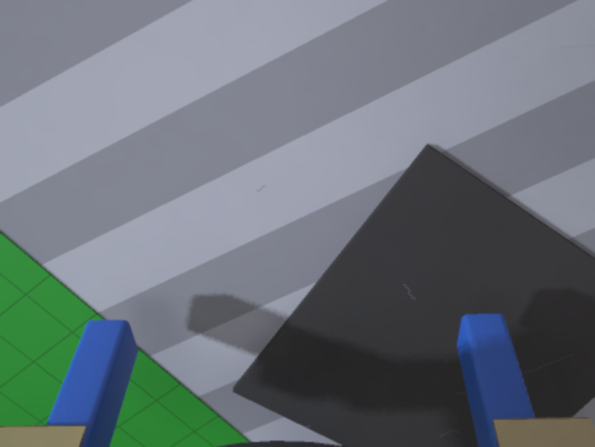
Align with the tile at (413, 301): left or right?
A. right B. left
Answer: A
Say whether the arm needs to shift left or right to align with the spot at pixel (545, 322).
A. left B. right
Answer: B
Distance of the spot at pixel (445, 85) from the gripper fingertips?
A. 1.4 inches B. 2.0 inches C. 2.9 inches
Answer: C
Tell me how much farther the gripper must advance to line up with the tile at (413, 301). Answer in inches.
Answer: 0.7 inches
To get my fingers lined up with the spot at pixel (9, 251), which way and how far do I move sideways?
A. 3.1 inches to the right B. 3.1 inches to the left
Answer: B
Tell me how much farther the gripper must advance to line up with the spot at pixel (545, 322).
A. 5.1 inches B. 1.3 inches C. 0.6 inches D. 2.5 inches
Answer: C
